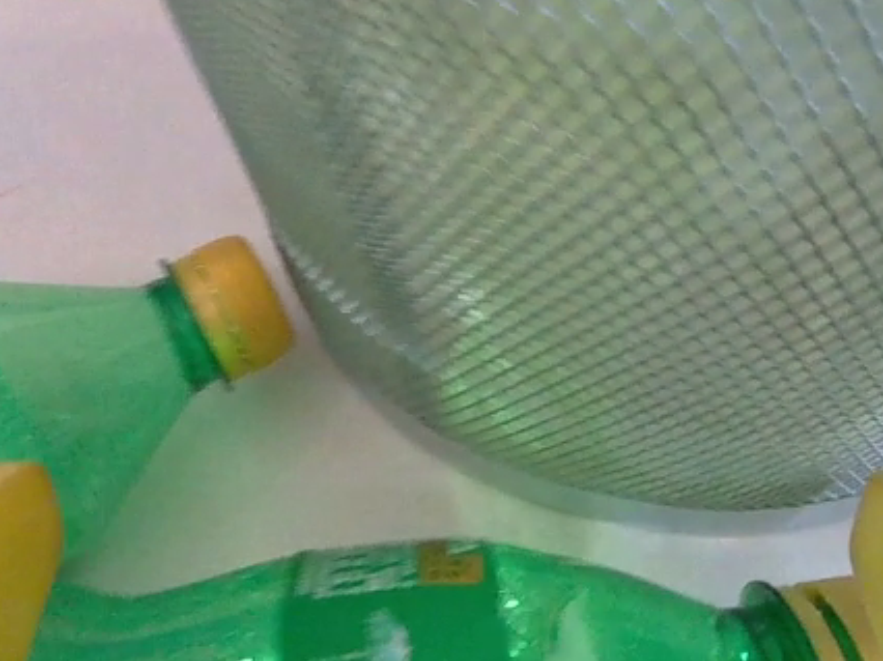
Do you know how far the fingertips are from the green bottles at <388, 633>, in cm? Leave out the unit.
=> 2.7
